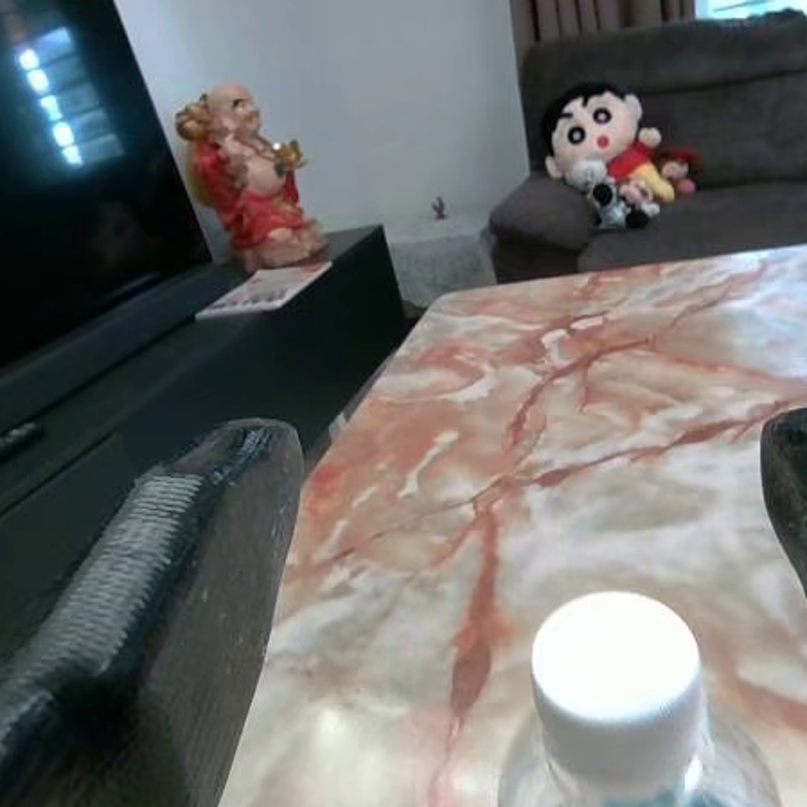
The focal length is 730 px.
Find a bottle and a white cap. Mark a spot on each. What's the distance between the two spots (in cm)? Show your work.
Bottle: at (622, 741), depth ≈ 10.8 cm
White cap: at (619, 691), depth ≈ 11.2 cm
Offset across the image ≈ 0.6 cm
Depth offset = 11.2 - 10.8 = 0.4 cm
Straight-line distance = √(offset across the image² + depth offset²) = √(0.6² + 0.4²) = 0.7 cm
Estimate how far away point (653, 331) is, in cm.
54.9
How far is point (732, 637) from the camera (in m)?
0.279
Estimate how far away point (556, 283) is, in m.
0.706
